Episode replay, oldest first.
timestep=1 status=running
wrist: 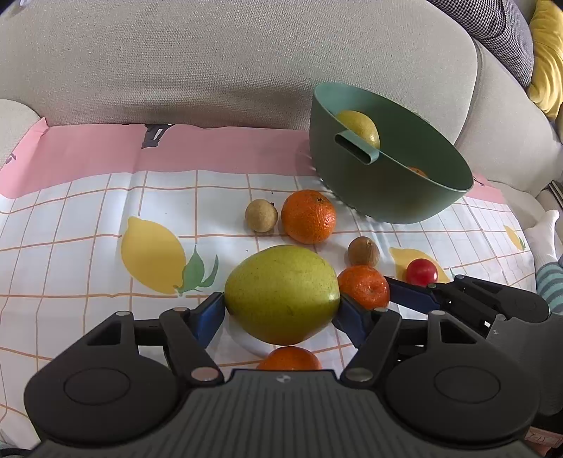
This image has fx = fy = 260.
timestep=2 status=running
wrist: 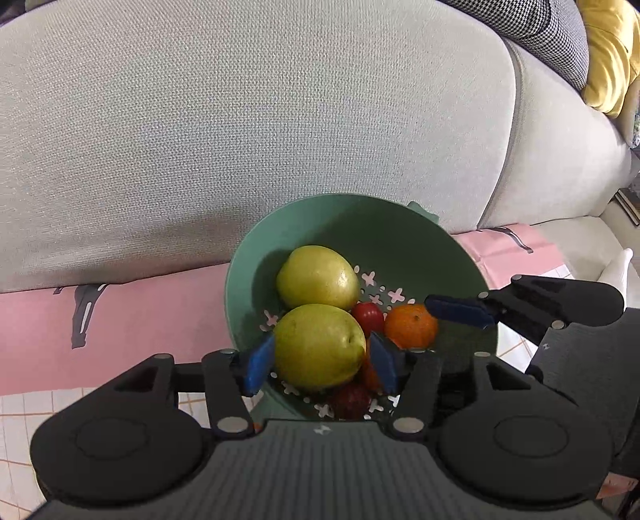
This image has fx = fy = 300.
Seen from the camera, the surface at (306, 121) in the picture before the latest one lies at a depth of 34.1 centimetres.
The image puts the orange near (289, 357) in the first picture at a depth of 13.3 centimetres.
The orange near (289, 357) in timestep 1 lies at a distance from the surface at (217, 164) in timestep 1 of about 18.9 centimetres.
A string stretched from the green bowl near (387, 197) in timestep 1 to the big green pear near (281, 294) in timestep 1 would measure 13.0 centimetres.
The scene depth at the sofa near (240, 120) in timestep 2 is 21.7 centimetres.
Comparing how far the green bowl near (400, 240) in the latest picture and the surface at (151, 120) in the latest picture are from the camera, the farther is the green bowl near (400, 240) in the latest picture.
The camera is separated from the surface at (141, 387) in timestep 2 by 7.5 centimetres.
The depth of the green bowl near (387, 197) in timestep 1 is 19.8 centimetres.
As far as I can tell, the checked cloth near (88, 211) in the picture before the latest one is 18.0 centimetres from the camera.
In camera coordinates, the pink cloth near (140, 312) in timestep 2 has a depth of 23.2 centimetres.
